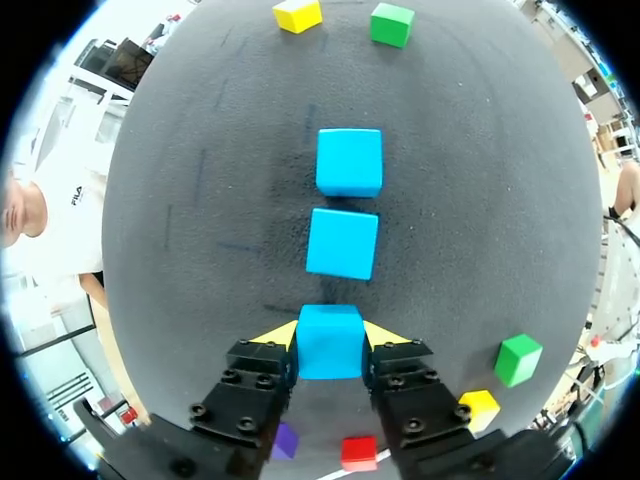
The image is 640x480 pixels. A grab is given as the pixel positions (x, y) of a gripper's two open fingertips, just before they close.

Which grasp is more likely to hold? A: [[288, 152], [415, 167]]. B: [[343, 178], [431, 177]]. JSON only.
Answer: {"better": "A", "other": "finger_hits_object"}

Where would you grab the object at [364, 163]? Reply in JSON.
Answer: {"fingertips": [[305, 170], [396, 170]]}

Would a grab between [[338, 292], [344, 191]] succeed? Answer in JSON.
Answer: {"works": false, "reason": "blocked"}

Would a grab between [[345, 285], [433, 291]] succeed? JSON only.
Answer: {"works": false, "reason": "finger_hits_object"}

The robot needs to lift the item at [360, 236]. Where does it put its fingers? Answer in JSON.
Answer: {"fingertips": [[297, 236], [390, 248]]}

